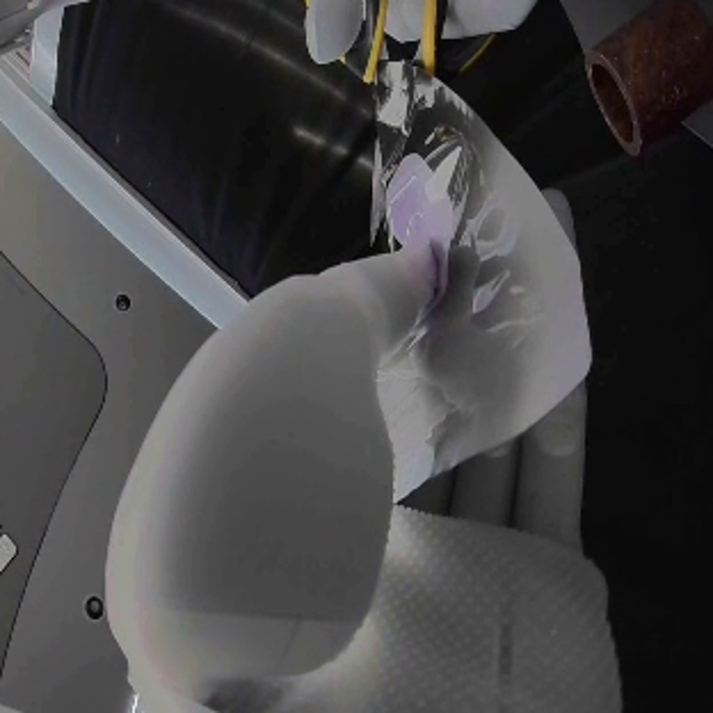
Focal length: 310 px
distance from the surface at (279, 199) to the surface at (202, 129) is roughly 39 centimetres
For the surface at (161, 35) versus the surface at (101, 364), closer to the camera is the surface at (161, 35).
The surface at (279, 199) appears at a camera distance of 117 centimetres.
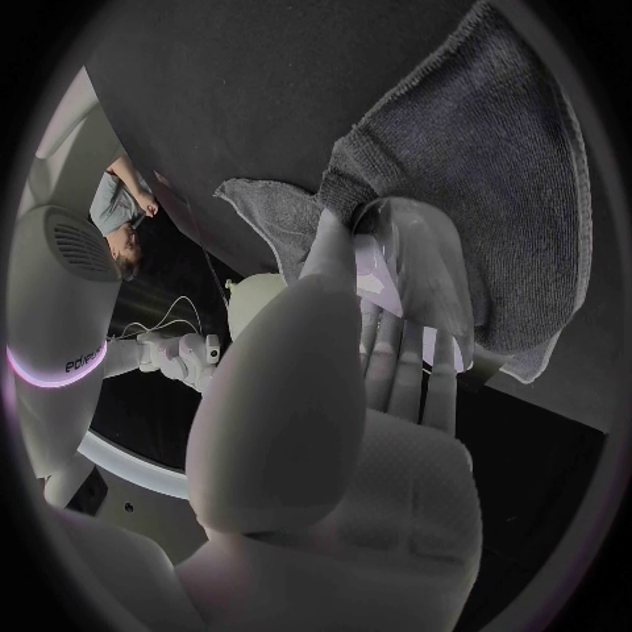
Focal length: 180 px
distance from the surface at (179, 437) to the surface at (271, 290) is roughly 154 centimetres
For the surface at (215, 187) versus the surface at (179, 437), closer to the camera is the surface at (215, 187).
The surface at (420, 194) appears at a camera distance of 7 centimetres.
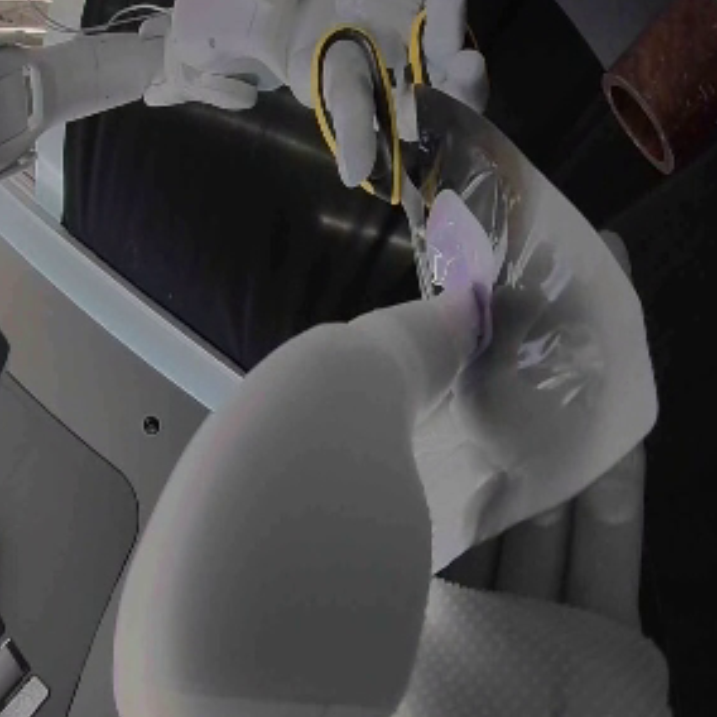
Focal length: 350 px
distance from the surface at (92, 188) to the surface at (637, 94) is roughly 170 centimetres
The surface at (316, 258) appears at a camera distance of 122 centimetres.
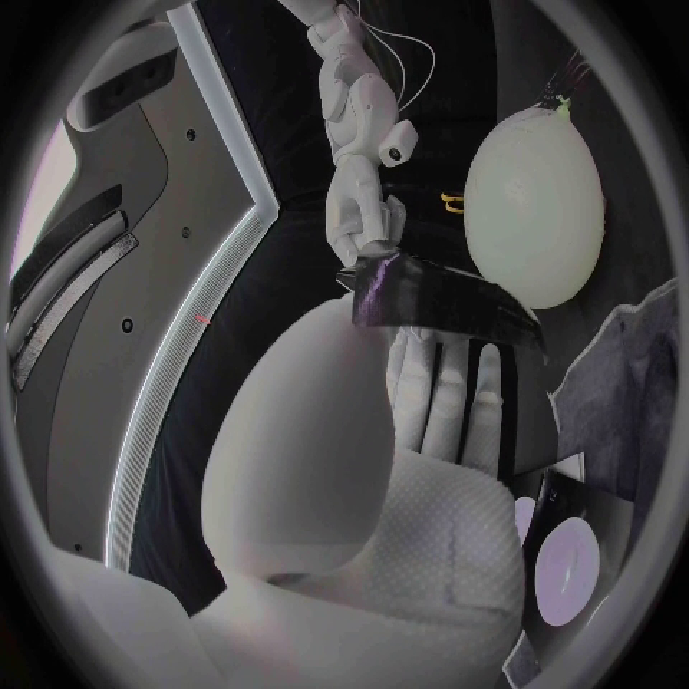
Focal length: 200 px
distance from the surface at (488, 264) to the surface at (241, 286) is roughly 137 centimetres
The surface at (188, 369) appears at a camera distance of 106 centimetres.
